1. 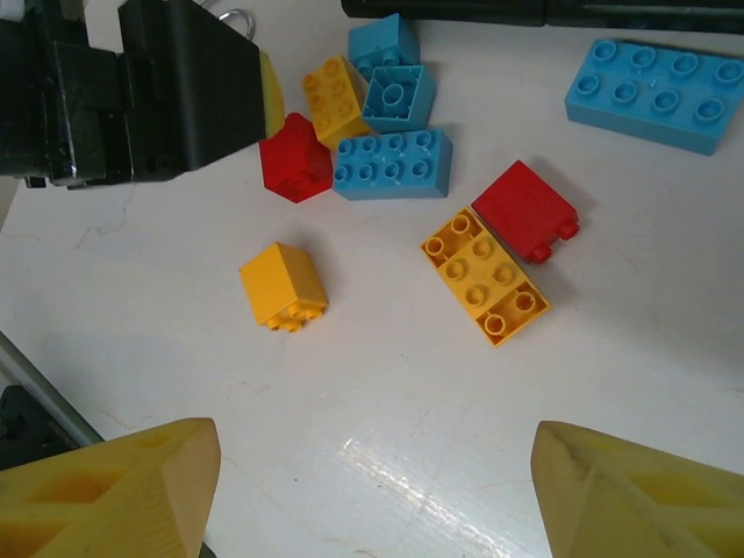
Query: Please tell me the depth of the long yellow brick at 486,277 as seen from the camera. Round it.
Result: 21 cm or so.
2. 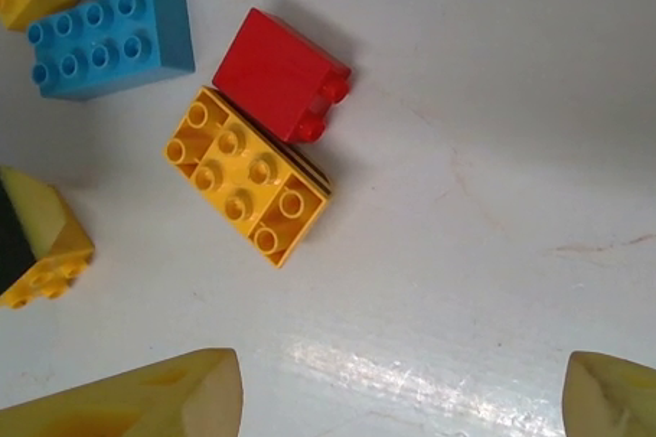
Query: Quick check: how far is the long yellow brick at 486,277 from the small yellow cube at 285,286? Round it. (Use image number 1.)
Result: Estimated: 11 cm.
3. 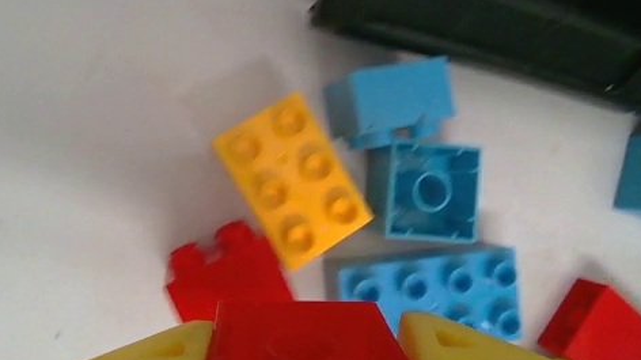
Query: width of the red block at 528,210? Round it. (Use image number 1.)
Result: About 4 cm across.
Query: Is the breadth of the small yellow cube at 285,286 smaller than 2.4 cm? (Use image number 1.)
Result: No
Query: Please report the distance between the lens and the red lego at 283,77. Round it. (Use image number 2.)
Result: 19 cm or so.
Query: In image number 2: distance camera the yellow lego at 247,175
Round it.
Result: Depth: 19 cm.
